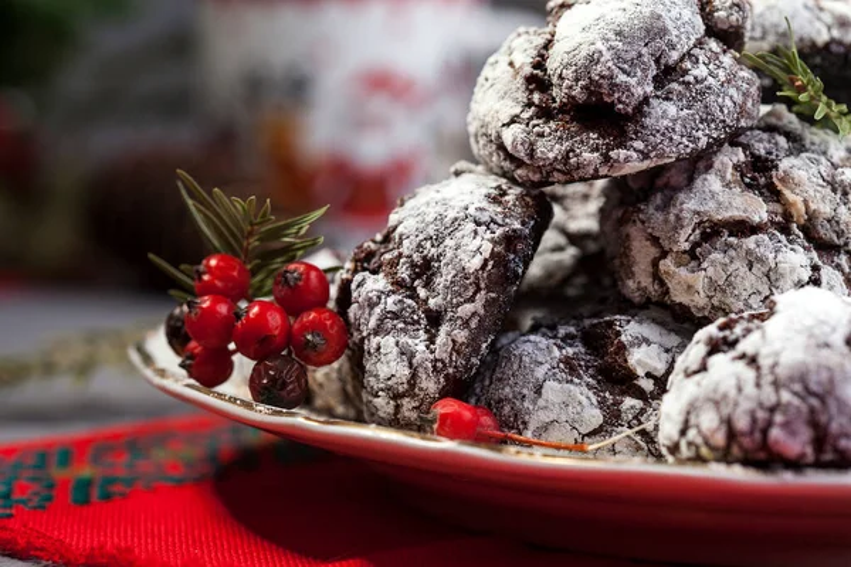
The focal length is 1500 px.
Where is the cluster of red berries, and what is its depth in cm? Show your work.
Pixel: (257, 329)
Endpoints: (168, 319), (348, 339)
Apparent size = √((348 − 168)² + (339 − 319)²) = 181 px
Real size ≈ 3.1 cm
Depth = focal length × real size ÷ apparent size = 1500 × 3.1 ÷ 181 = 25.7 cm
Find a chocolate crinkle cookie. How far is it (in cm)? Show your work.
Pixel: (437, 289)
Endpoints: (366, 417), (502, 179)
Apparent size = √((502 − 366)² + (417 − 179)²) = 274 px
Real size ≈ 4.5 cm
Depth = focal length × real size ÷ apparent size = 1500 × 4.5 ÷ 274 = 24.6 cm
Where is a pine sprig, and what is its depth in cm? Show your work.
Pixel: (241, 236)
Endpoints: (149, 254), (321, 243)
Apparent size = √((321 − 149)² + (254 − 243)²) = 172 px
Real size ≈ 3.1 cm
Depth = focal length × real size ÷ apparent size = 1500 × 3.1 ÷ 172 = 27.0 cm
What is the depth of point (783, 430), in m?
0.200
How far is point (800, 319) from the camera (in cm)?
21.0
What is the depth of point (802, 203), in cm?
24.3
